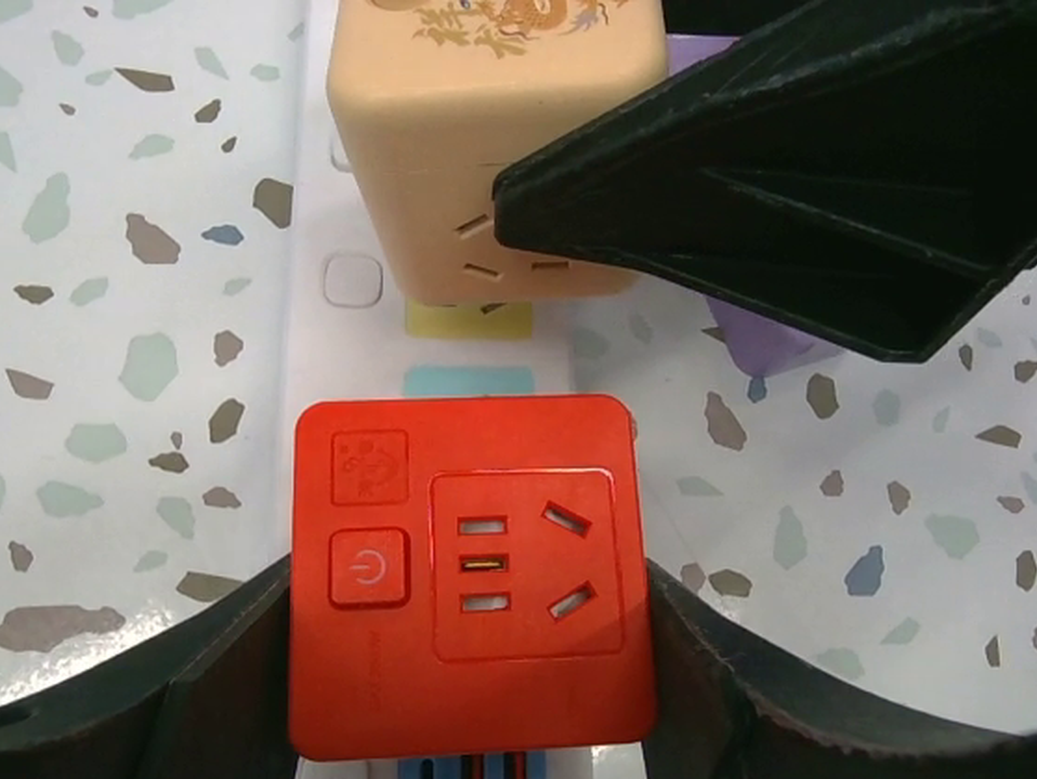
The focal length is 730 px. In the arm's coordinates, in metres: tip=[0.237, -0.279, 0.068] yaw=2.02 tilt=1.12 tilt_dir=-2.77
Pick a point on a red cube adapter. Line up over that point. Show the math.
Red cube adapter: pixel (471, 618)
Going straight down, the gripper lands at: (473, 571)
Gap right in the image: about -0.004 m
Gap up in the image: about -0.010 m
Image right, in the arm's axes = (cos(yaw), sin(yaw)) = (cos(2.02), sin(2.02)) = (-0.434, 0.901)
Image up, in the arm's axes = (-sin(yaw), cos(yaw)) = (-0.901, -0.434)
Move = gap right * image right + gap up * image up = -0.004 * (-0.434, 0.901) + (-0.010) * (-0.901, -0.434) = (0.011, 0.001) m
Target = tip + move = (0.237, -0.279) + (0.011, 0.001) = (0.248, -0.278) m
Length of the move = sqrt(0.011^2 + 0.001^2) = 0.011 m
Lined up before the move (within 0.02 m)? 0.011 < 0.02, so yes
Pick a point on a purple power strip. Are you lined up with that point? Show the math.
Purple power strip: pixel (768, 348)
Going straight down, the gripper lands at: (473, 571)
Gap right in the image: about 0.100 m
Gap up in the image: about 0.079 m
Image right, in the arm's axes = (cos(yaw), sin(yaw)) = (cos(2.02), sin(2.02)) = (-0.434, 0.901)
Image up, in the arm's axes = (-sin(yaw), cos(yaw)) = (-0.901, -0.434)
Move = gap right * image right + gap up * image up = 0.100 * (-0.434, 0.901) + 0.079 * (-0.901, -0.434) = (-0.115, 0.056) m
Target = tip + move = (0.237, -0.279) + (-0.115, 0.056) = (0.122, -0.223) m
Length of the move = sqrt((-0.115)^2 + 0.056^2) = 0.128 m
Lined up (within 0.02 m)? 0.128 >= 0.02, so no
